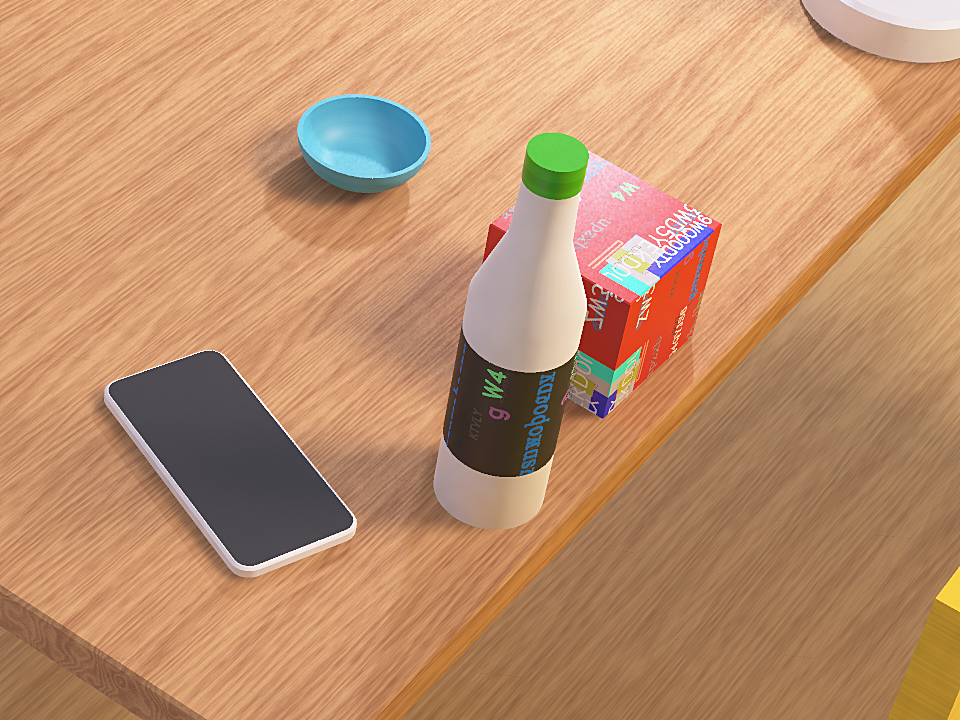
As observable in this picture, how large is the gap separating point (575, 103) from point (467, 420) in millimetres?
387

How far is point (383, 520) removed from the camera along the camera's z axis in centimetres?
131.7

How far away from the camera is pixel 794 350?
8.775 ft

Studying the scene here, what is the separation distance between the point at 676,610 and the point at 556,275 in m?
1.200

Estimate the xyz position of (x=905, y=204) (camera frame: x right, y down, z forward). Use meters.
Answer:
(0.490, -0.179, 2.888)

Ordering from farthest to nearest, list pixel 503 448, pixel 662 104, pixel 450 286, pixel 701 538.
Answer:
1. pixel 701 538
2. pixel 662 104
3. pixel 450 286
4. pixel 503 448

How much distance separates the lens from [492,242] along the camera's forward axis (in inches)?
54.19

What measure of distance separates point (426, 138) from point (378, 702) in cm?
41.7

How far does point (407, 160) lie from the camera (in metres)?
1.527

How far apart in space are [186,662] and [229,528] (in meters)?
0.086

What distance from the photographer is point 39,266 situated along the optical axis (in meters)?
1.423

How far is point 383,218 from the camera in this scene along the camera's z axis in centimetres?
149.7

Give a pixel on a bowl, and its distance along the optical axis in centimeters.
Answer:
(363, 142), 154.0 centimeters

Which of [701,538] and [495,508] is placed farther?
[701,538]

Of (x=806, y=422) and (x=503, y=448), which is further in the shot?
(x=806, y=422)

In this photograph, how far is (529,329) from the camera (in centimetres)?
122.8

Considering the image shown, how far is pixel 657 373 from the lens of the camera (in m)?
1.430

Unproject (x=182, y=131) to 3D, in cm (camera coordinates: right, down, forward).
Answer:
(-18.2, -13.9, 153.0)
